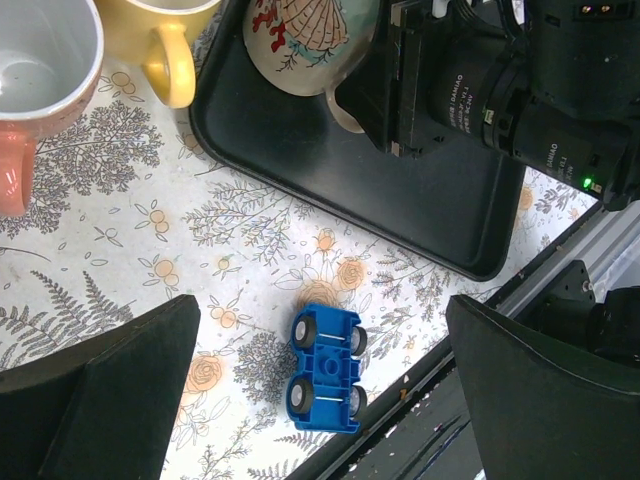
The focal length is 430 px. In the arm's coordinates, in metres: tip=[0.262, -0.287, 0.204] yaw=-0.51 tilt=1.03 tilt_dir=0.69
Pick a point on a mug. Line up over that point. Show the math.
Mug: pixel (305, 40)
Spot straight below the gripper: (191, 281)
Error right in the picture ≈ 0.053 m
Error up in the picture ≈ 0.160 m
Picture right, in the arm's axes = (cos(yaw), sin(yaw)) = (cos(-0.51), sin(-0.51)) = (0.873, -0.488)
Picture up, in the arm's axes = (-sin(yaw), cos(yaw)) = (0.488, 0.873)
Move = error right × picture right + error up × picture up = 0.053 × (0.873, -0.488) + 0.160 × (0.488, 0.873) = (0.124, 0.114) m
New position = tip + move = (0.262, -0.287) + (0.124, 0.114) = (0.386, -0.173) m
Distance to move = √(0.124² + 0.114²) = 0.168 m
Already lined up (within 0.02 m)? 0.168 ≥ 0.02, so no
